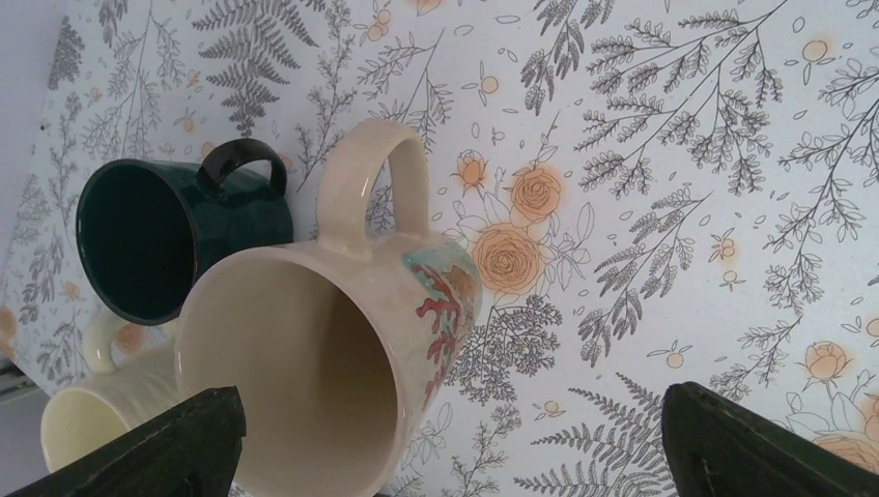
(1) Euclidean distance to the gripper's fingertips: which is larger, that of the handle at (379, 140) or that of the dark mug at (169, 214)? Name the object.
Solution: The dark mug.
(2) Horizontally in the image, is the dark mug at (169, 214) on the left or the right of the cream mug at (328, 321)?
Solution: Left.
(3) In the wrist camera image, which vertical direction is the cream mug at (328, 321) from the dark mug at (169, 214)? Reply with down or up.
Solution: Down.
